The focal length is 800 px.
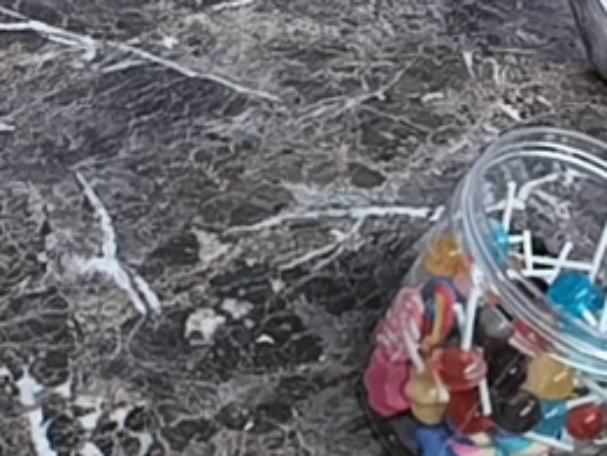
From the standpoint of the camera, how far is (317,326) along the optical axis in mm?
292

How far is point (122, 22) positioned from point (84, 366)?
19.2cm

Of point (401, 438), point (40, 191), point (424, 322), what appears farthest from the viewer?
point (40, 191)

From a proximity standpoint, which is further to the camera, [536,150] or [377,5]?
[377,5]

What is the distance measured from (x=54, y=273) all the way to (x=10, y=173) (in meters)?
0.051

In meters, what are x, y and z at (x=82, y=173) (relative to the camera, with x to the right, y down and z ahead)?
(-0.088, -0.022, 0.310)

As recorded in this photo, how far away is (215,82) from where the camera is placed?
368mm

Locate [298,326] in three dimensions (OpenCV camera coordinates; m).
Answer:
(-0.002, 0.036, 0.290)

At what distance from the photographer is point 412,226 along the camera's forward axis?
13.42 inches

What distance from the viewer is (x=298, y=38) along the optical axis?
0.409 m

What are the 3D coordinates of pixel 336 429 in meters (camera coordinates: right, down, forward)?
(0.011, 0.068, 0.267)

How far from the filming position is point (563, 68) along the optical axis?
1.532 ft

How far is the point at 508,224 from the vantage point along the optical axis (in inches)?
9.63

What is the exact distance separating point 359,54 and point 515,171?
0.191 metres

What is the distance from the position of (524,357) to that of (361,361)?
0.082 meters

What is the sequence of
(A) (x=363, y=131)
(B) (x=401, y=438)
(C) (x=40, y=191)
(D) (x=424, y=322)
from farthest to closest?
1. (A) (x=363, y=131)
2. (C) (x=40, y=191)
3. (B) (x=401, y=438)
4. (D) (x=424, y=322)

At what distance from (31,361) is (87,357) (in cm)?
1.9

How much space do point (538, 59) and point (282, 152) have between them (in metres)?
0.204

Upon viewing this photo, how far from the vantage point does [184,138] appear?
1.110ft

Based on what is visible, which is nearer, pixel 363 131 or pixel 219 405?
pixel 219 405

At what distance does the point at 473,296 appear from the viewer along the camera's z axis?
0.221 meters

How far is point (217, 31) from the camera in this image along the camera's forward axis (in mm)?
394

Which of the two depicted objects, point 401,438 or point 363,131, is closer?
point 401,438
